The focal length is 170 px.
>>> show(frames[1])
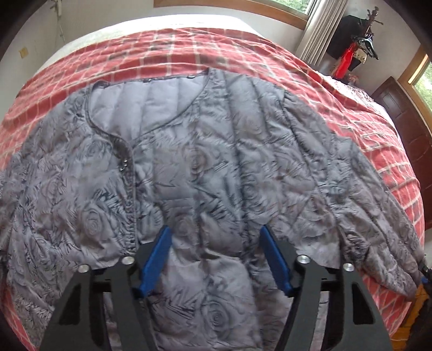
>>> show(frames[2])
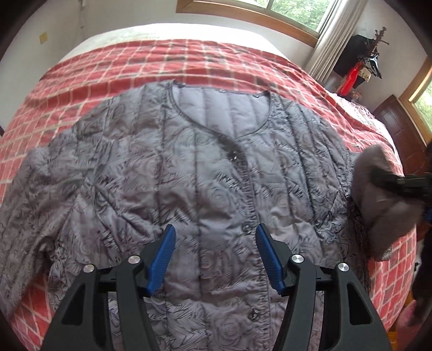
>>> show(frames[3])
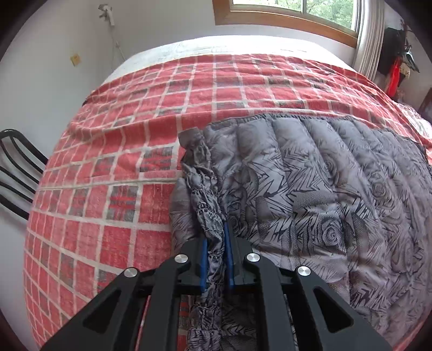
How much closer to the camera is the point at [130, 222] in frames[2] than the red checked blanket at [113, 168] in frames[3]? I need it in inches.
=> 2.4 in
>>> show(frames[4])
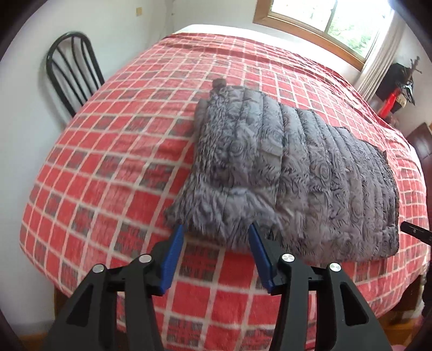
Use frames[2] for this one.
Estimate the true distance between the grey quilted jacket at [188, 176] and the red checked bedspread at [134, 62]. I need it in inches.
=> 13.3 in
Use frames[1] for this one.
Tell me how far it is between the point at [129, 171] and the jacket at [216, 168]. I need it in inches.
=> 2.9 in
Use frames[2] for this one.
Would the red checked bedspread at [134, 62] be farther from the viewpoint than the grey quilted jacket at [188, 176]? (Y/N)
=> Y
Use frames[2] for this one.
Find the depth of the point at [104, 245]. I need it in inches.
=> 4.7 in
